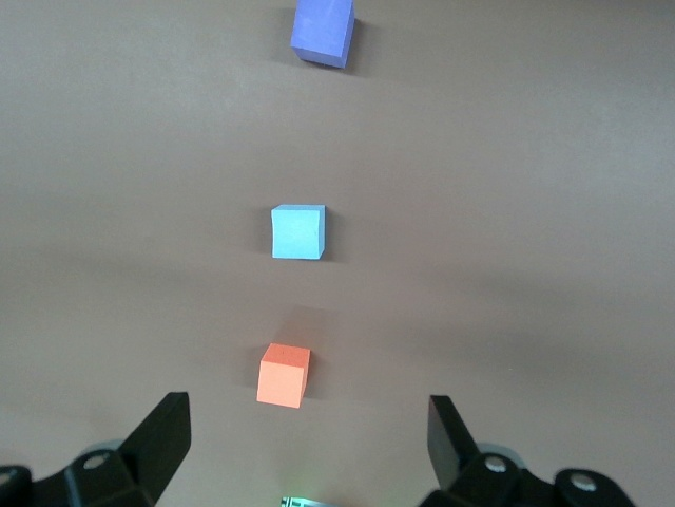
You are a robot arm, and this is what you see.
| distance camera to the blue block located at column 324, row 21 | 449 mm |
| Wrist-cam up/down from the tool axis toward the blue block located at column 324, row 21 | up |
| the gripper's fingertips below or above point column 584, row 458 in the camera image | above |
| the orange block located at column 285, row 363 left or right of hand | left |
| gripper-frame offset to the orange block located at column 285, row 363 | 61 mm to the left, 133 mm down, 381 mm forward |
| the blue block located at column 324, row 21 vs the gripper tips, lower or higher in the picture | higher |
